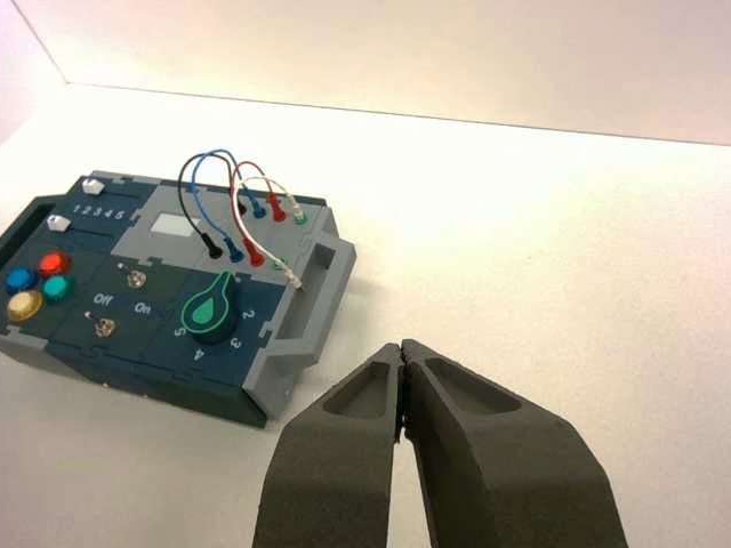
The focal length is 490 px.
Relative to the camera, point 586,111 is deeper than point 215,224 by 117 millimetres.
Relative to the camera, point 125,170 is deeper than point 170,249 by 224 millimetres.
Relative to the camera, point 368,172 is deeper than point 442,486 by 532 millimetres.
